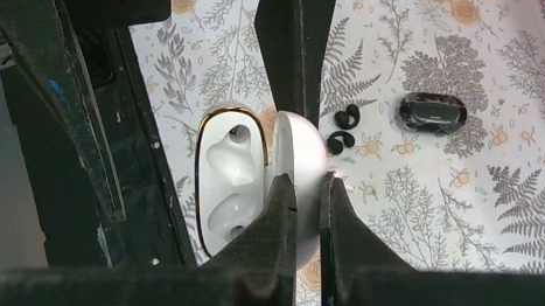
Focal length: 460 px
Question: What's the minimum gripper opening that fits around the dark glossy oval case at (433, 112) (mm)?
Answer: about 38 mm

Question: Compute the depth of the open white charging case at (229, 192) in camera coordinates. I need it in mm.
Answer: about 149 mm

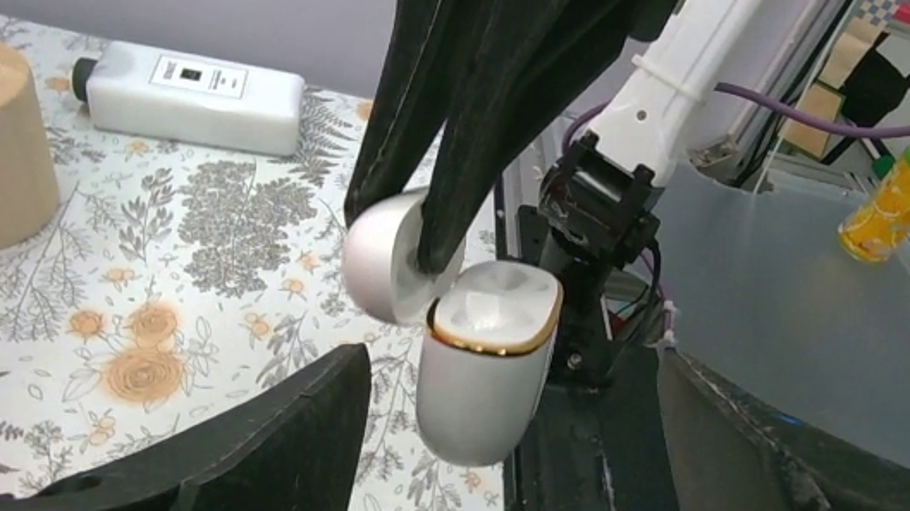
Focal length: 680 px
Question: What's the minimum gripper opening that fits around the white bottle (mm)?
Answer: about 78 mm

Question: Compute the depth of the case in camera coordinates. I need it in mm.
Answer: about 115 mm

